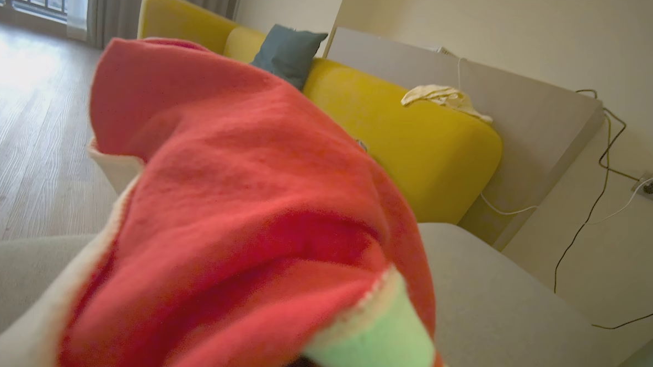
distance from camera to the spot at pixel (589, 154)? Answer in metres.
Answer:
0.948 metres
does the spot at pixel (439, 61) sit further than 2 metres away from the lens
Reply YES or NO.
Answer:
NO
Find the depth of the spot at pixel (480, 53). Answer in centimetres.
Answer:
132.1 centimetres
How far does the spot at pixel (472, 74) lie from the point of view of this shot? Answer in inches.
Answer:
41.1 inches
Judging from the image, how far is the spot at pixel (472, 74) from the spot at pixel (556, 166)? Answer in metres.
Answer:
0.449 metres
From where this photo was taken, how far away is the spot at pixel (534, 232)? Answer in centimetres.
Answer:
105.4 centimetres
